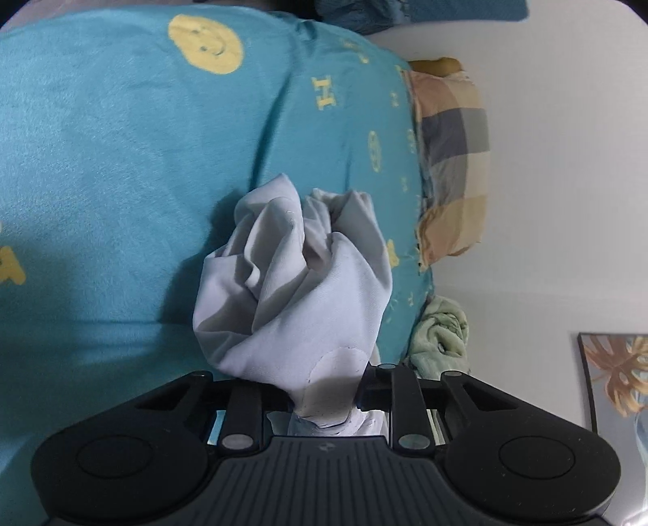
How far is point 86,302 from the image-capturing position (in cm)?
10.1

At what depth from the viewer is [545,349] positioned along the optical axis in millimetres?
1027

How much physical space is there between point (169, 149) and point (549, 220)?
1429 millimetres

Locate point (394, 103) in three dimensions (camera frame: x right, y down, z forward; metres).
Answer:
(0.148, -0.396, 0.568)

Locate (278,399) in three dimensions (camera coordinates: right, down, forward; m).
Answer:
(-0.016, 0.039, 0.096)

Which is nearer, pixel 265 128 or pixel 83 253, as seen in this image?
pixel 83 253

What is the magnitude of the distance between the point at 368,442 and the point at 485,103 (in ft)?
4.171

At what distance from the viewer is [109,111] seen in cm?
10.0

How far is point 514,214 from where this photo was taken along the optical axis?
1.113 m

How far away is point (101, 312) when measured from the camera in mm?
108

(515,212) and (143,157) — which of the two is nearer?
(143,157)

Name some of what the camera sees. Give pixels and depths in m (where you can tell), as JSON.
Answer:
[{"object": "fuzzy pale green blanket", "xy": [442, 340], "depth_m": 0.891}, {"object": "crumpled white cotton t-shirt", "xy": [296, 291]}]

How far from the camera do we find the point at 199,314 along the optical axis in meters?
0.120

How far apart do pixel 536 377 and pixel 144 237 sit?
4.236ft

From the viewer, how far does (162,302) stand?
141 mm

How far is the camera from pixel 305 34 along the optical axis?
0.833 feet

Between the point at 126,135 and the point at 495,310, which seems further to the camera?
the point at 495,310

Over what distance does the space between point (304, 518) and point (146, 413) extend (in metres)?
0.050
